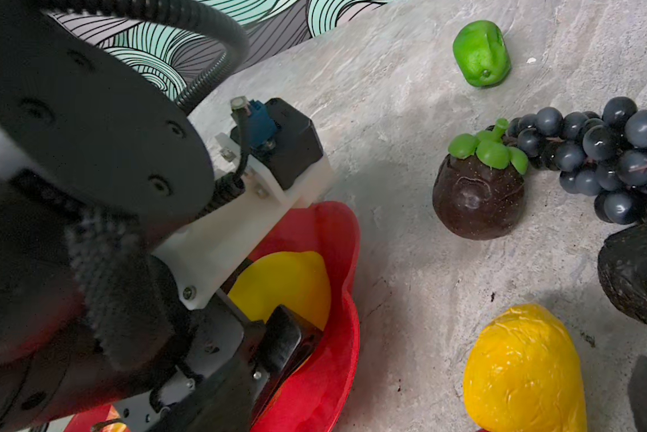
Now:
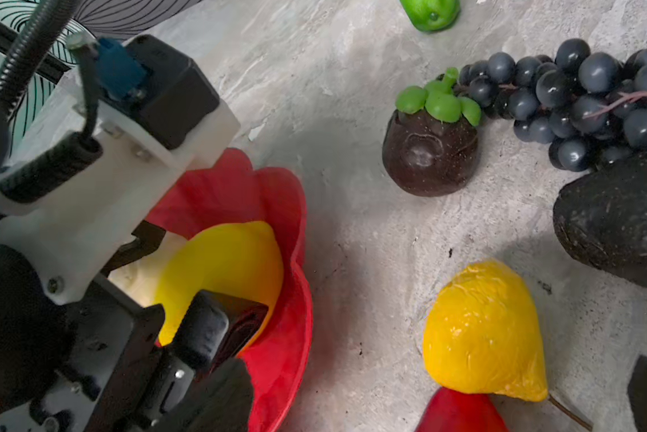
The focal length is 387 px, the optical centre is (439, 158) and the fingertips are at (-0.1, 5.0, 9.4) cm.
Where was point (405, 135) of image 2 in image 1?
[456, 178]
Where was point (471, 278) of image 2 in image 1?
[513, 318]
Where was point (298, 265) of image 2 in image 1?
[349, 295]
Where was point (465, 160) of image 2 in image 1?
[512, 206]
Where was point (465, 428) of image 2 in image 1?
out of view
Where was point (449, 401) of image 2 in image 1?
out of view
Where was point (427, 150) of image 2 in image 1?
[476, 194]
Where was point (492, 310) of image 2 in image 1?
[534, 351]
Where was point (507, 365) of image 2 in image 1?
[548, 411]
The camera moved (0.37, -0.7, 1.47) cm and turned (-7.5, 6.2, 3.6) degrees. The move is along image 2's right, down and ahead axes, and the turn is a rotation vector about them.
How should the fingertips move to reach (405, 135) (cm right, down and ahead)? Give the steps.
Match in image 1: (456, 178)
Lens distortion: small
With the camera's turn undone = (456, 178) rotated by (7.5, -6.2, -3.6) degrees = (414, 127)
Disparity in x = 414 − 405 = 9 px, too small to triangulate
Depth ≈ 22.1 cm
Right of the camera = (x − centre x) × depth ÷ focal length = (405 − 439) × 22.1 ÷ 387 = -1.9 cm
Down from the camera = (y − centre y) × depth ÷ focal length = (135 − 158) × 22.1 ÷ 387 = -1.3 cm
From the fingertips = (right, down, depth) − fingertips = (-1.9, -1.3, 22.1) − (-0.1, 5.0, 9.4) = (-1.8, -6.3, 12.7) cm
Between the fingers? no
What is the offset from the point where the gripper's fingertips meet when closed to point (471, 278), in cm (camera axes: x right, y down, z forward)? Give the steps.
Match in image 1: (513, 318)
Lens distortion: small, but non-square pixels can throw off triangulation
Depth ≈ 17.3 cm
Right of the camera ≈ 1.4 cm
Down from the camera ≈ 5.1 cm
From the fingertips = (right, down, depth) − fingertips = (1.4, 5.1, 17.3) − (-0.1, 5.0, 9.4) = (1.5, 0.1, 7.9) cm
Between the fingers? no
